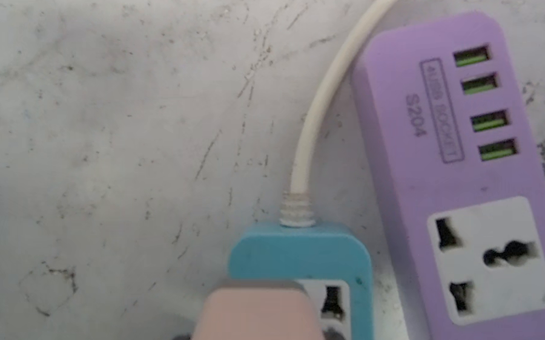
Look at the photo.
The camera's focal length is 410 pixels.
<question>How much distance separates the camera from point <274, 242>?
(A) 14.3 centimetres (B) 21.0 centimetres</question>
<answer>(A) 14.3 centimetres</answer>
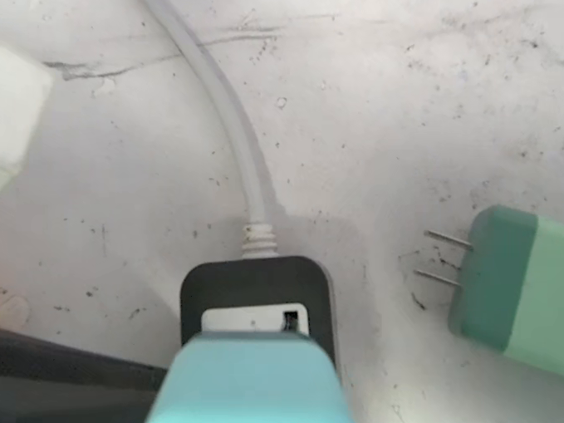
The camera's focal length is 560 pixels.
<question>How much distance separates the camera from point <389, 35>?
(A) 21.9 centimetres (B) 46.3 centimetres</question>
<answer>(A) 21.9 centimetres</answer>
